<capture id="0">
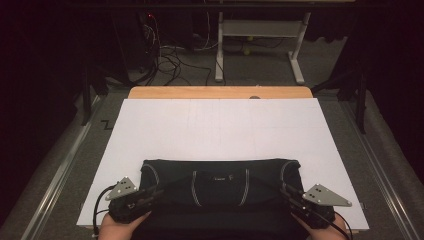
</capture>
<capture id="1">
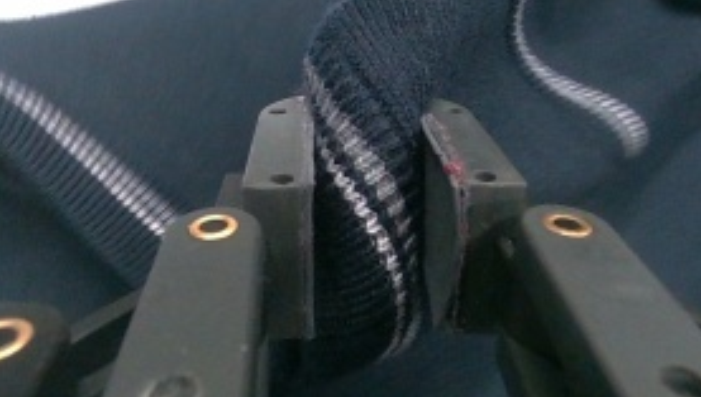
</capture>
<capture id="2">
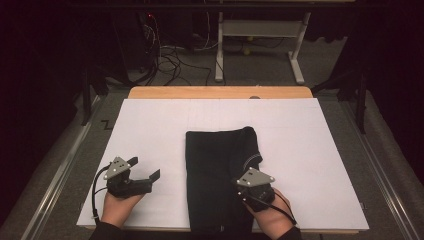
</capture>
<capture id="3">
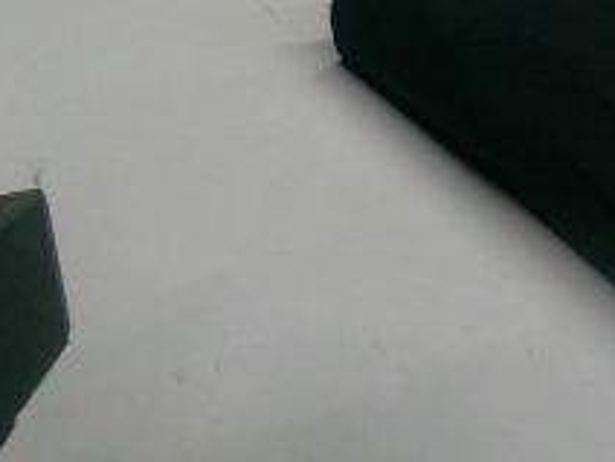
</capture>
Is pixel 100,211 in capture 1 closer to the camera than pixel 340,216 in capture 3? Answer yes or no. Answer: yes
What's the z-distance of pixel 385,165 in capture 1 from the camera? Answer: 10.7 cm
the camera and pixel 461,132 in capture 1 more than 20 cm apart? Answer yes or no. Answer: no
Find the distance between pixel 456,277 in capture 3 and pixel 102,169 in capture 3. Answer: 11.5 cm
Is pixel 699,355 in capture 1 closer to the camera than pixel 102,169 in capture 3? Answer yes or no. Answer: yes
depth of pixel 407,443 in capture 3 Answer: 14.4 cm
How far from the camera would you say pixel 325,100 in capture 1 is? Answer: 10.7 cm
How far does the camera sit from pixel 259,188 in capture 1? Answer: 8.5 cm
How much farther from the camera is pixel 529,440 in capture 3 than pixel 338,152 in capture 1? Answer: 4.2 cm
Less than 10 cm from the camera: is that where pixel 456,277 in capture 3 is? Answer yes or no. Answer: no
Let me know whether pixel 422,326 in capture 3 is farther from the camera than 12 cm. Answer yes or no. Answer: yes
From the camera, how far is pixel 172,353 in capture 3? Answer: 15.7 cm
